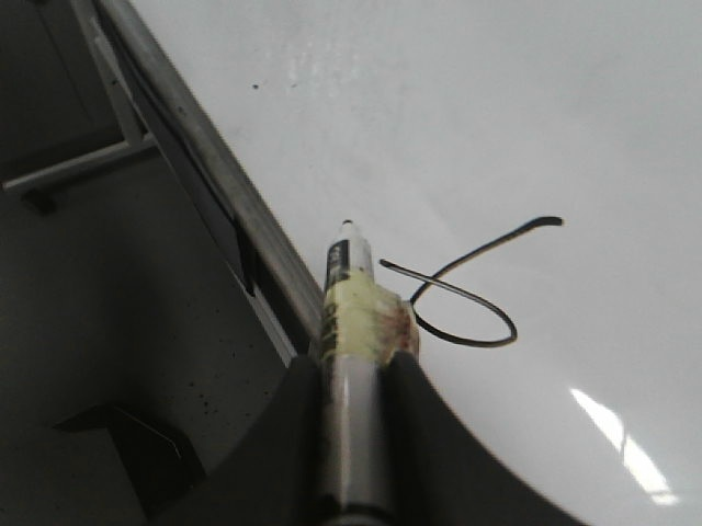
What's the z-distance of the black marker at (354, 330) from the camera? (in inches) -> About 4.5 inches
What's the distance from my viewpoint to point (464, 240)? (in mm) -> About 264 millimetres
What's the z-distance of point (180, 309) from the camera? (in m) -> About 1.234 metres
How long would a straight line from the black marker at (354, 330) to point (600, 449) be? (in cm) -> About 17.1 centimetres
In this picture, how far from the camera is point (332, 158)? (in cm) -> About 30.0 centimetres
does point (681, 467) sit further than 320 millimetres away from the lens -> Nope
